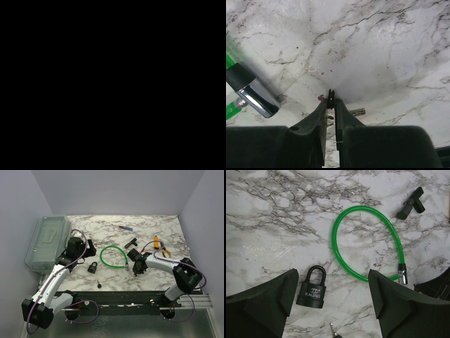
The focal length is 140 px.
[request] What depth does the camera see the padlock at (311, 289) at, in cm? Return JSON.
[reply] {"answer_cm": 28.6}
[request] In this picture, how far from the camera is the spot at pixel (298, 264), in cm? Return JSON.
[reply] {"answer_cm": 30.4}
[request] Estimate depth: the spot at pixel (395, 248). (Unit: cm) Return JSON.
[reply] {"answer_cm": 39.3}
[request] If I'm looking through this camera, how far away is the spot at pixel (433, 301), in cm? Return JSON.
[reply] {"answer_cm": 6.6}
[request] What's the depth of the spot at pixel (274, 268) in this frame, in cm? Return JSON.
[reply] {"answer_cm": 28.7}
